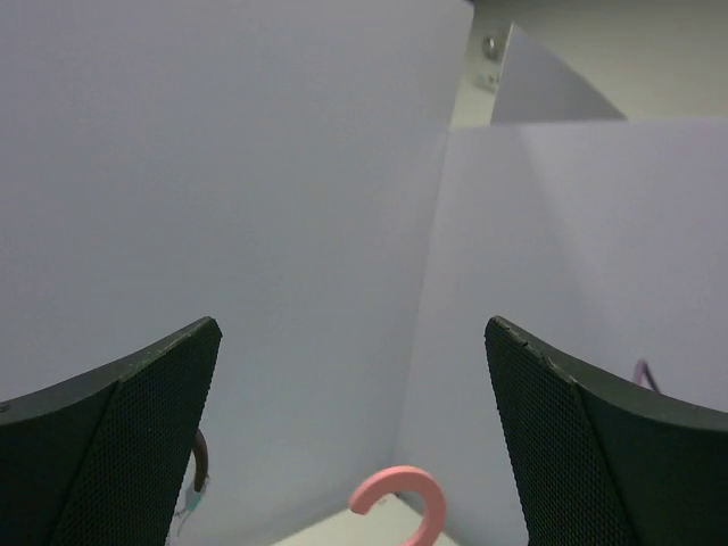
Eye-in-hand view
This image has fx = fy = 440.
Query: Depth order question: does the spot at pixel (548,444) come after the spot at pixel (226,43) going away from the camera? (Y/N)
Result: N
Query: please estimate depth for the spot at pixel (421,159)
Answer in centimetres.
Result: 101.2
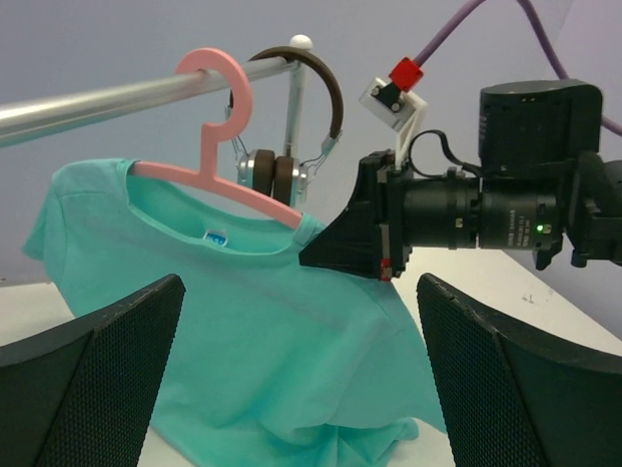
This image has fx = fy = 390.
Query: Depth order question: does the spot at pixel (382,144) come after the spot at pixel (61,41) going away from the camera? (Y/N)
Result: Y
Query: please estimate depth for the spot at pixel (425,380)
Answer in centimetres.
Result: 38.7
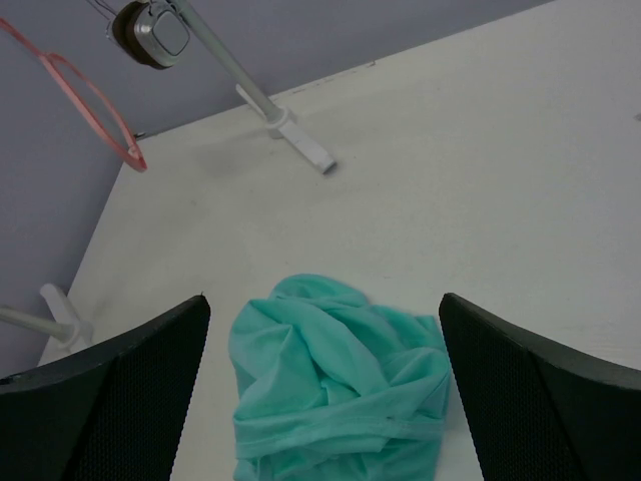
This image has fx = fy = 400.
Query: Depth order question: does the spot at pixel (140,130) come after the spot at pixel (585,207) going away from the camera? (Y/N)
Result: Y
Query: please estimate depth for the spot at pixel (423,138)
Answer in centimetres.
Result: 57.6
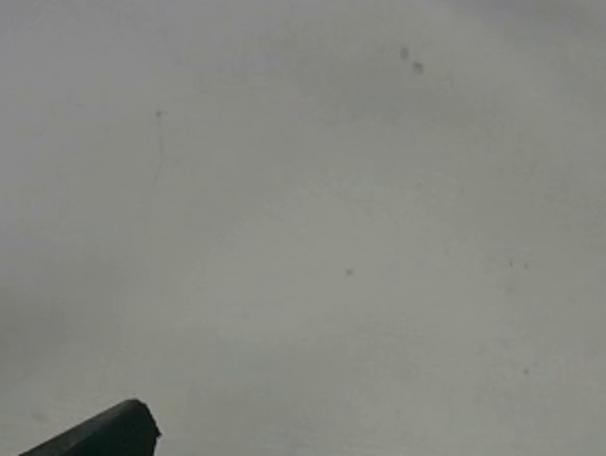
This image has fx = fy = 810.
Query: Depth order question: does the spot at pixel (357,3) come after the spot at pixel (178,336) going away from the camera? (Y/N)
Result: Y
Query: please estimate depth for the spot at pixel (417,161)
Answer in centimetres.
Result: 44.0
